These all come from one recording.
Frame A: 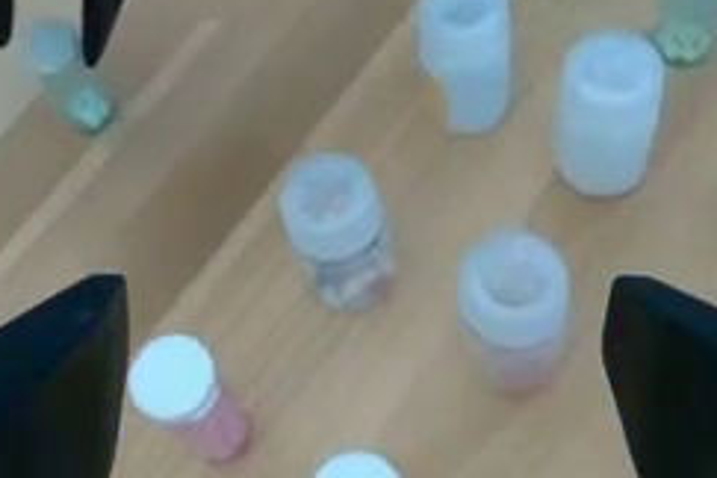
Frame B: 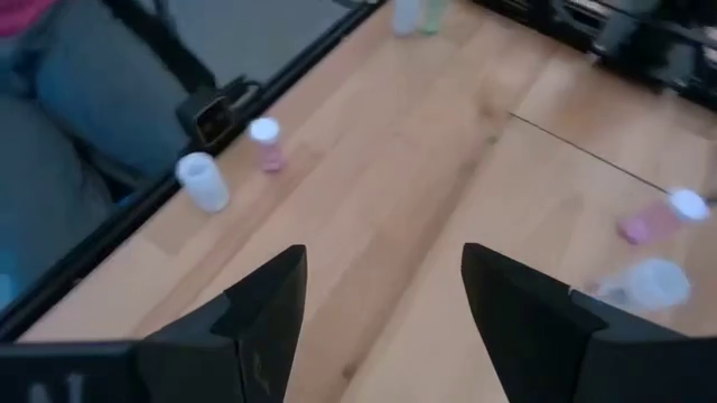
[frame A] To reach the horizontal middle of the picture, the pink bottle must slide right.
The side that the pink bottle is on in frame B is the right.
